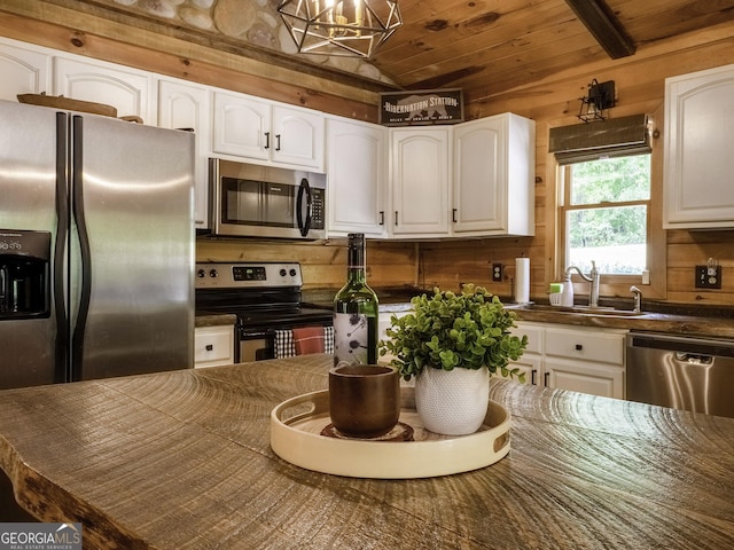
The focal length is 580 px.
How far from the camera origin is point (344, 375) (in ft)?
2.85

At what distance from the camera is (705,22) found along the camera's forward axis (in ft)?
10.2

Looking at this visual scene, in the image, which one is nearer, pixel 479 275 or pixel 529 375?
pixel 529 375

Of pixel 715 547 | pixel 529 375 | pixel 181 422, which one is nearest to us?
pixel 715 547

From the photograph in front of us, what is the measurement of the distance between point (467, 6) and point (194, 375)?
114 inches

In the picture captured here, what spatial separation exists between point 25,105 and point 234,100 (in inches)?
50.2

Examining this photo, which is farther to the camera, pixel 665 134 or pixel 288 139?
pixel 288 139

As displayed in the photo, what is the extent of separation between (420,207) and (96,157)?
2.24m

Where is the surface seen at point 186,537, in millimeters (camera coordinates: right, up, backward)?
(-190, -276, -608)

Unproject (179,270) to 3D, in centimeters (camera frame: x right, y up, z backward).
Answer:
(-84, 2, -259)

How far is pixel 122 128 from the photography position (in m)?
2.43

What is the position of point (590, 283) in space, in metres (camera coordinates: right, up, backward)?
(1.40, -0.05, -3.63)

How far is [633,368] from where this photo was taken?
109 inches

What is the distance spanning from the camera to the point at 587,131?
3582mm

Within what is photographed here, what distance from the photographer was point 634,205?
3.50m

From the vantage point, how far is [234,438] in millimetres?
958

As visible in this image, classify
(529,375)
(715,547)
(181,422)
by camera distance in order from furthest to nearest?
1. (529,375)
2. (181,422)
3. (715,547)

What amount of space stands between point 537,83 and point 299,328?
234cm

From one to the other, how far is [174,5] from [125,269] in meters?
1.74

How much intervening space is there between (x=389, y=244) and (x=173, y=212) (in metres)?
2.17

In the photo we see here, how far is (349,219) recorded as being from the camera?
3828 mm

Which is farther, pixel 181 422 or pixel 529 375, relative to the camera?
pixel 529 375

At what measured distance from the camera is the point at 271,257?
3.76 m
